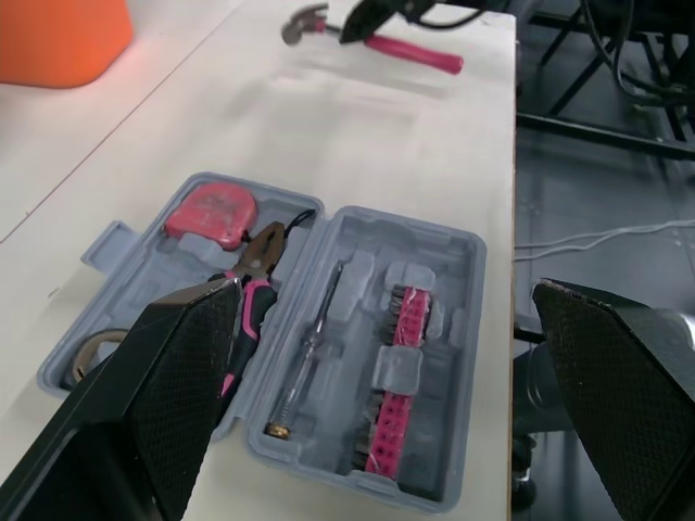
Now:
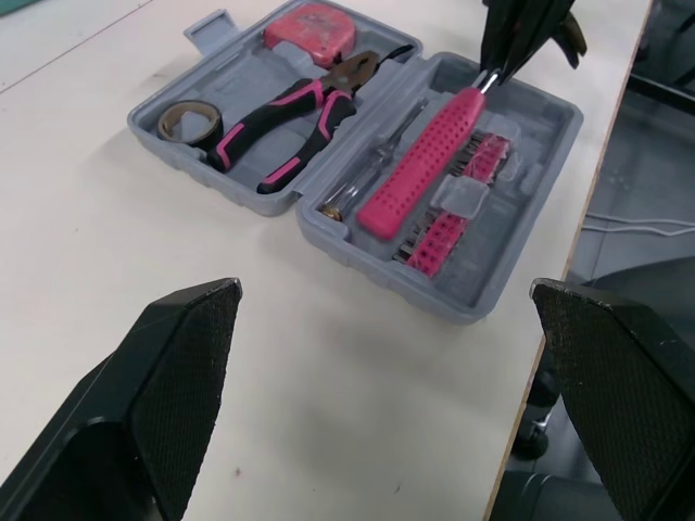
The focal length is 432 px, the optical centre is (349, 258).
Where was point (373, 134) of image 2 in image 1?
[300, 323]
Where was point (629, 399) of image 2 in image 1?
on the gripper
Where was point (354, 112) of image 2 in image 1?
[275, 299]
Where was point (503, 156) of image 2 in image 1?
[426, 310]
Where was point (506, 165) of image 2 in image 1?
[431, 319]
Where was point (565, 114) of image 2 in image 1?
[469, 244]
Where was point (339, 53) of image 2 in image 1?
[245, 232]
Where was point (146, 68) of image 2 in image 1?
[47, 296]
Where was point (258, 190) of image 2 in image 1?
hidden
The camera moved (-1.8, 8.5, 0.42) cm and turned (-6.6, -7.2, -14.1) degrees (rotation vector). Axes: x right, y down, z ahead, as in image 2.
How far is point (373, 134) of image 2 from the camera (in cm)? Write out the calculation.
Match in image 1: (300, 323)
Lens distortion: small
Corrected for the turn = (300, 323) rotated by (6.6, 7.2, 14.1) degrees = (346, 266)
Disparity in y = 266 - 134 = 132 px
Pixels from centre = 266 - 258 = 8 px
Depth = (focal length * move down - pixels from centre * move ahead) / disparity = (432 * 8.5 - 8 * 0.42) / 132 = (3672 - 3.36) / 132 = 3668.64 / 132 = 27.8 cm
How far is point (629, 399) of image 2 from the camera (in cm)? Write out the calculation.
Match in image 1: it moves with the camera, so can't triangulate
Estimated depth: about 6.9 cm
